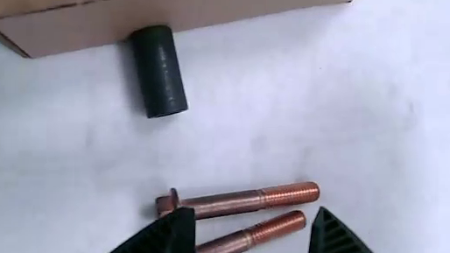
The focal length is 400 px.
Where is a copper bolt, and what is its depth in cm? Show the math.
Position in the image: (250, 200)
Edge pixels: (156, 205), (318, 197)
Size in pixels = √((318 - 156)² + (205 - 197)²) = 162 px
True size ≈ 7.2 cm
Distance = focal length × true size / size in pixels = 400 × 7.2 / 162 = 17.8 cm
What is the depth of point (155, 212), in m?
0.17
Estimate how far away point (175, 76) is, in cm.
15.8
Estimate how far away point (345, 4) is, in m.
0.18
